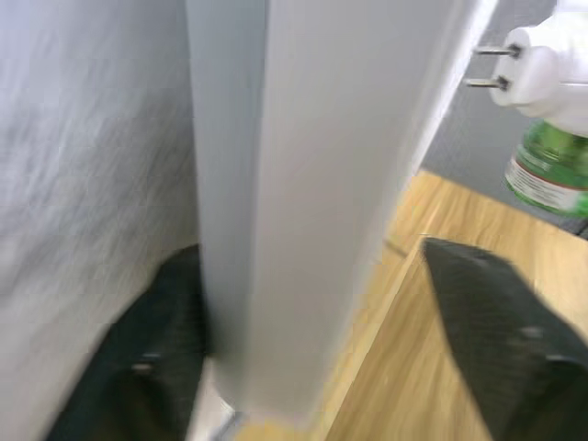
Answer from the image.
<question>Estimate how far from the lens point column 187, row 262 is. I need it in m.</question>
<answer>0.074 m, roughly.</answer>
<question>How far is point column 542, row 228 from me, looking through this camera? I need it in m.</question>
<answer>0.495 m.</answer>
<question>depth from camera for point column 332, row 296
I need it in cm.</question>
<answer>About 6.5 cm from the camera.</answer>
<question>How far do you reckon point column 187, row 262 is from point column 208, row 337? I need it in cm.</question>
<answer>Somewhere around 1.7 cm.</answer>
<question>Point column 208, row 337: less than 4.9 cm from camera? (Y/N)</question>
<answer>N.</answer>
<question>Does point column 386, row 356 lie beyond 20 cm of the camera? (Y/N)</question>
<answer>Y.</answer>
